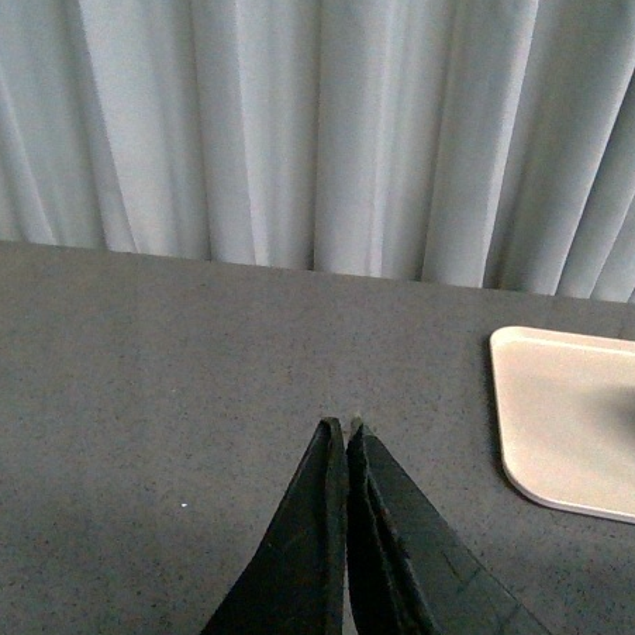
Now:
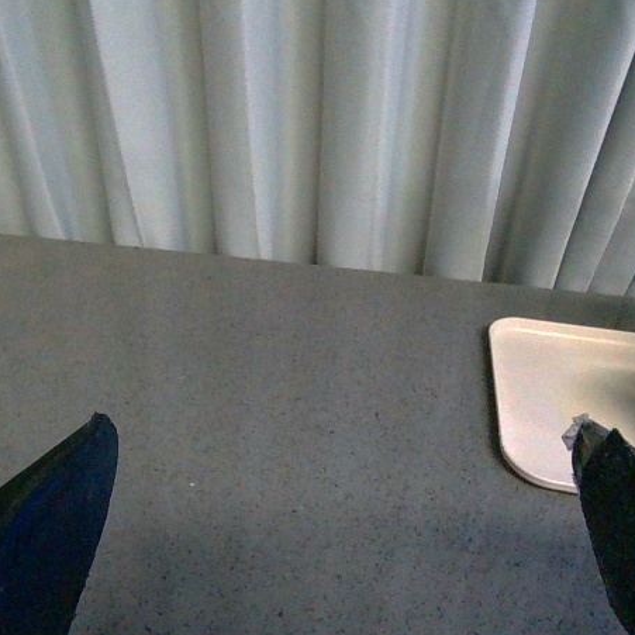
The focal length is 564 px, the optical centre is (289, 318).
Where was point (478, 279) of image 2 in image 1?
[478, 285]
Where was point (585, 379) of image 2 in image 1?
[590, 394]
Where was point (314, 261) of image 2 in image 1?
[311, 265]
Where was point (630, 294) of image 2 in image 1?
[633, 301]
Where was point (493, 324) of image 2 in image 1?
[494, 333]
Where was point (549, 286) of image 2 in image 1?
[551, 292]
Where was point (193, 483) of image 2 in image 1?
[185, 504]
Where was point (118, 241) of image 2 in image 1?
[111, 246]
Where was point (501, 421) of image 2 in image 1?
[504, 436]
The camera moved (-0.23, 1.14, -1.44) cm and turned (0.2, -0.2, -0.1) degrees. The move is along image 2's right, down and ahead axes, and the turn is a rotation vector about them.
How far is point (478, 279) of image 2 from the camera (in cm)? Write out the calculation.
Match in image 1: (478, 285)
Lens distortion: small
Corrected for the turn = (478, 285) rotated by (-0.2, 0.2, 0.1) degrees = (480, 287)
Parallax in y = 287 - 279 = 8 px, too small to triangulate
Depth ≈ 69.6 cm
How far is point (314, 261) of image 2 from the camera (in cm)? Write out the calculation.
Match in image 1: (311, 265)
Lens distortion: small
Corrected for the turn = (311, 265) rotated by (-0.2, 0.2, 0.1) degrees = (313, 267)
Parallax in y = 267 - 261 = 6 px, too small to triangulate
Depth ≈ 74.2 cm
